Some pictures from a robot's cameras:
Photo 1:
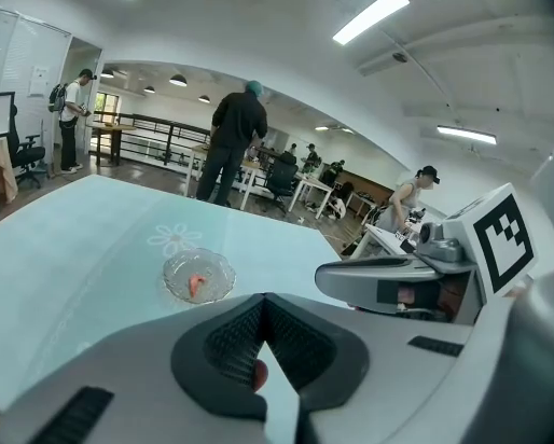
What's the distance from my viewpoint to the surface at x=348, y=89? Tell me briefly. Maybe 9 feet.
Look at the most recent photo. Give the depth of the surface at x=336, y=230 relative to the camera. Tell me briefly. Around 11 feet.
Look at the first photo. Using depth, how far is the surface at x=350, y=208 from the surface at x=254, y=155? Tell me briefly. About 15 feet apart.
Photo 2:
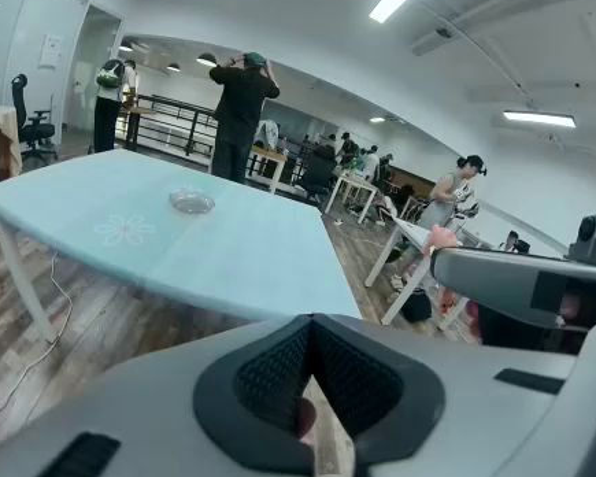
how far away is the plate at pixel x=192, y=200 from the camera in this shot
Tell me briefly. About 2 feet.
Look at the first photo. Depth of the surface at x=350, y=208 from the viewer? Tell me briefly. The camera is 19 feet from the surface at x=350, y=208.
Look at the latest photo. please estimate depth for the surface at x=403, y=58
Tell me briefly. 8 feet from the camera.
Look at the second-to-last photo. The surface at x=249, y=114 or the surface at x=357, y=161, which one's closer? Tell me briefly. The surface at x=249, y=114 is nearer the lens.
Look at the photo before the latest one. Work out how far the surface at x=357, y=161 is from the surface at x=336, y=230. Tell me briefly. Approximately 11 feet.
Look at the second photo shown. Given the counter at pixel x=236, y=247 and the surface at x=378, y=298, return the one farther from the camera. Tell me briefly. That would be the surface at x=378, y=298.
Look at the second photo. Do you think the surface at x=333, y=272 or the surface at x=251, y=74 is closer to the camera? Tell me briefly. Should be the surface at x=333, y=272.
